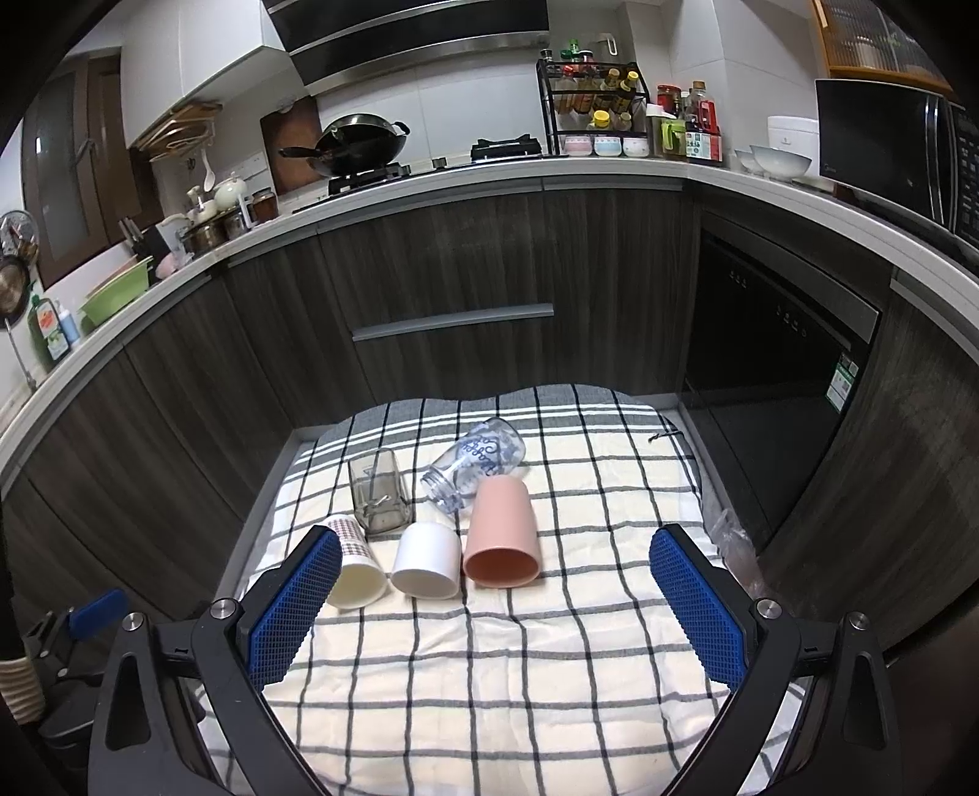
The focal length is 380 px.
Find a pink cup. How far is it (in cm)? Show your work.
Position in the image: (501, 559)
Edges: (502, 475), (502, 588)
Size in pixels = 588 - 475 = 113 px
Physical size: about 12.1 cm
Depth = focal length * physical size / size in pixels = 380 * 12.1 / 113 = 40.7 cm
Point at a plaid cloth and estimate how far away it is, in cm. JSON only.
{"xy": [573, 681], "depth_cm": 27.4}
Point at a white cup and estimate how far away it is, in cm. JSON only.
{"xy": [429, 551], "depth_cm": 34.0}
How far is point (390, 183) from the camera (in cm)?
75.5
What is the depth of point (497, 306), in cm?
98.7
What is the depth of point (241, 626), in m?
0.060
